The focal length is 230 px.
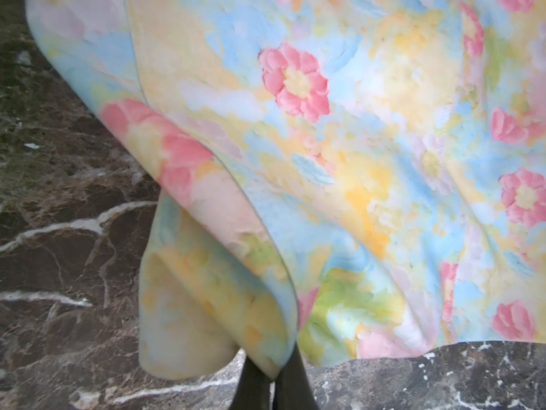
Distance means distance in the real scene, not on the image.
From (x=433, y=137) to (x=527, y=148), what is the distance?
0.095 m

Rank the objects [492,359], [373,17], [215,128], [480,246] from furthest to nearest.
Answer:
[492,359], [480,246], [373,17], [215,128]

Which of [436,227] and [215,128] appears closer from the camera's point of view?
[215,128]

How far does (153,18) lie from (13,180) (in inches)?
4.90

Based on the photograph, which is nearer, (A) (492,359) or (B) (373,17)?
(B) (373,17)

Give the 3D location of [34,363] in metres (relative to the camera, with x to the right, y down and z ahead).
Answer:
(-0.146, 0.090, 0.138)

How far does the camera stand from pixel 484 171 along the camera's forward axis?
19.0 cm

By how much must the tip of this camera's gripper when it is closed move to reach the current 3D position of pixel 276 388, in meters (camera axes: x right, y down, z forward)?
(0.002, -0.002, -0.028)

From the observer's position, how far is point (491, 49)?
18.7 cm

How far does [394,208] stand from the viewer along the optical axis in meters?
0.166

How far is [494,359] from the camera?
207 millimetres

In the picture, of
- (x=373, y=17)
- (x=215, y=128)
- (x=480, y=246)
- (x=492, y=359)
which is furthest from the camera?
(x=492, y=359)

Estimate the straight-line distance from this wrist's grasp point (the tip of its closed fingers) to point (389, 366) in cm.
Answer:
15.1

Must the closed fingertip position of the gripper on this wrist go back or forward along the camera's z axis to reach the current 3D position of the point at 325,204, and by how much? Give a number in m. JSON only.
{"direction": "forward", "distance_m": 0.060}

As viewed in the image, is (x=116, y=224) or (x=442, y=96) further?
(x=442, y=96)

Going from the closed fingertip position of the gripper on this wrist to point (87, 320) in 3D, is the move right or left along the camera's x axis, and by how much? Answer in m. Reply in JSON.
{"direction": "left", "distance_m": 0.117}

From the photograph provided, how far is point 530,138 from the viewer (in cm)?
19.7

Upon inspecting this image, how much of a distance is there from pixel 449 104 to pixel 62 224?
282mm

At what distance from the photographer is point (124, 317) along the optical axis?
149 mm

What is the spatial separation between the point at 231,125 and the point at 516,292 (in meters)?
0.262

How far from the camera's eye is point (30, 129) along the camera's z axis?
0.458 ft

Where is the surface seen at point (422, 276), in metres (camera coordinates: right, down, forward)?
(0.109, 0.049, 0.169)

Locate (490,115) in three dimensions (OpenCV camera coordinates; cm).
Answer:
(17.8, -6.8, 18.9)

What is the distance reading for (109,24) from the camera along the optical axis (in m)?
0.133

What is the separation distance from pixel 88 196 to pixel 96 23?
0.095 meters

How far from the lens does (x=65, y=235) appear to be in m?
0.143

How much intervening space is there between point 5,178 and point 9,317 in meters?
0.078
